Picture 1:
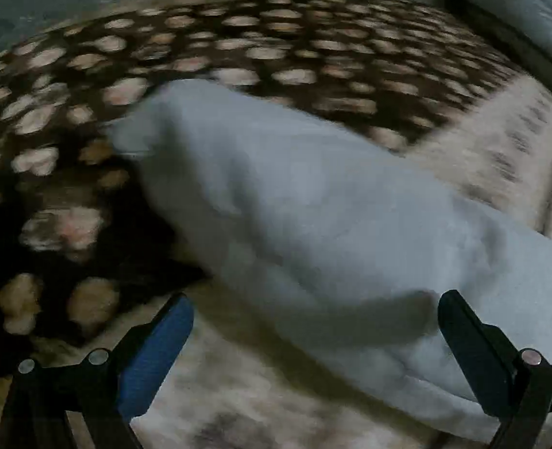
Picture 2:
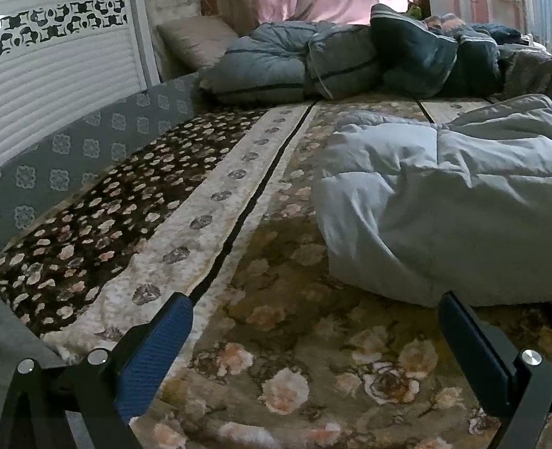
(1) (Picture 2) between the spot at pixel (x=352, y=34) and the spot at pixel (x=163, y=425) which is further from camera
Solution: The spot at pixel (x=352, y=34).
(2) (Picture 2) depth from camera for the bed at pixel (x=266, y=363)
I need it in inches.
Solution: 11 inches.
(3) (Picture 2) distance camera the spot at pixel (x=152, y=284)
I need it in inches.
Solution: 16 inches.
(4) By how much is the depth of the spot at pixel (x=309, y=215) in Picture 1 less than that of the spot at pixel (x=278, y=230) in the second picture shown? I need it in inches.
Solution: 14 inches.
